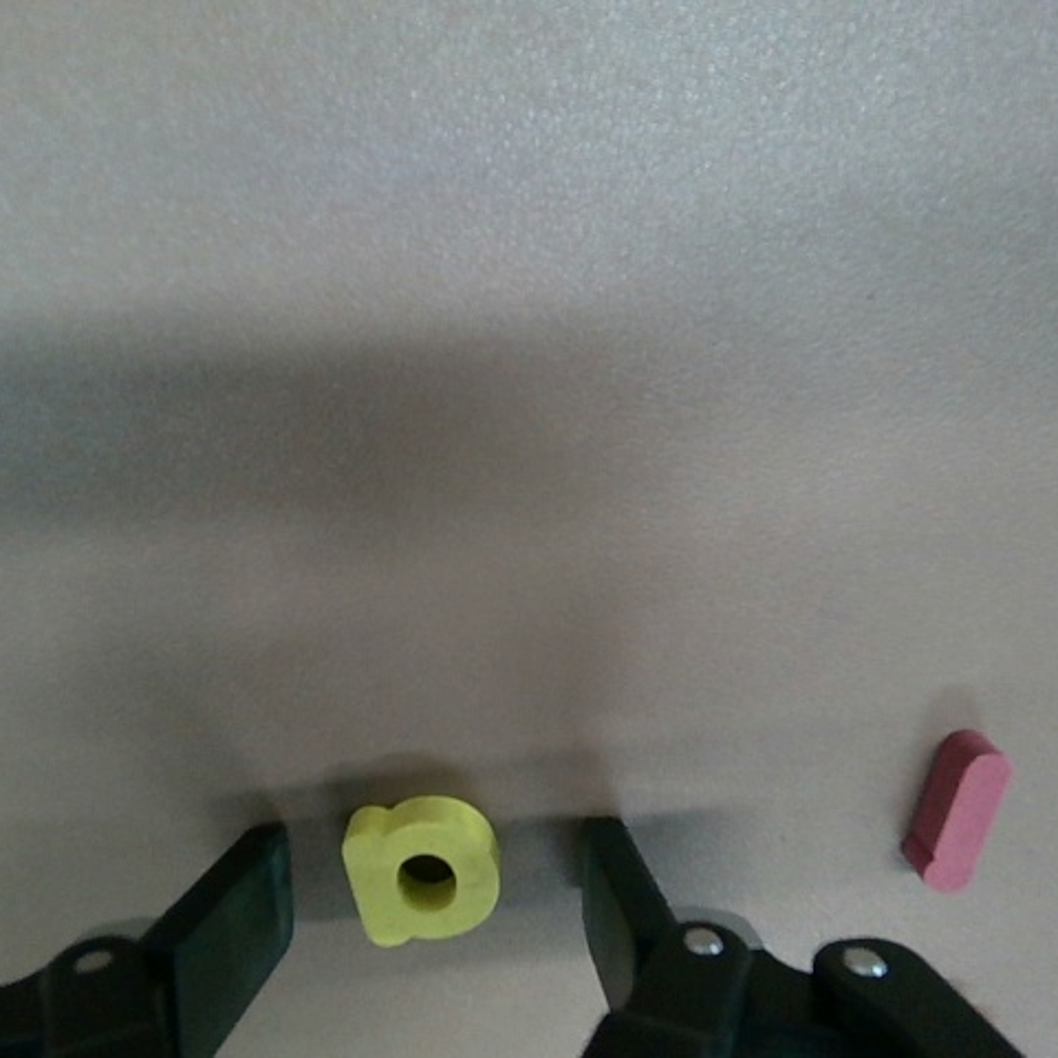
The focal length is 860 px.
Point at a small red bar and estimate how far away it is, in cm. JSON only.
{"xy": [959, 807], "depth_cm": 14.5}
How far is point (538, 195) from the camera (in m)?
0.12
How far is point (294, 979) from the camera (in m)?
0.16
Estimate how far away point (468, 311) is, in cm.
12.2
